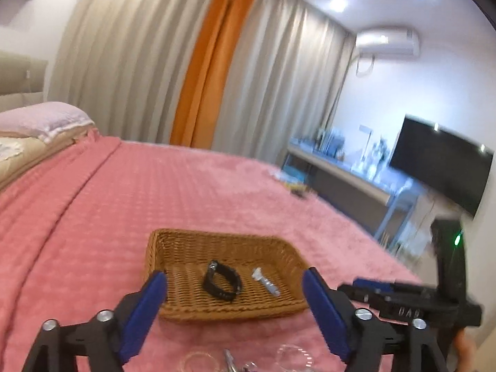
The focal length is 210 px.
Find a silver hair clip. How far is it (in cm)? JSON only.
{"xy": [266, 282], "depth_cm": 37.7}
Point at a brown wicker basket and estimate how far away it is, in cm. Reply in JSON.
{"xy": [180, 313], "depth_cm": 23.1}
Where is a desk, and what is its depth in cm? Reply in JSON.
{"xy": [339, 168], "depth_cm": 158.7}
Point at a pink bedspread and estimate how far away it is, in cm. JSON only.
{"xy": [97, 213], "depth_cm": 45.5}
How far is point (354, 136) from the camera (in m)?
1.98
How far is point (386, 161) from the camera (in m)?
1.61
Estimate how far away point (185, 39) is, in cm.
142.0
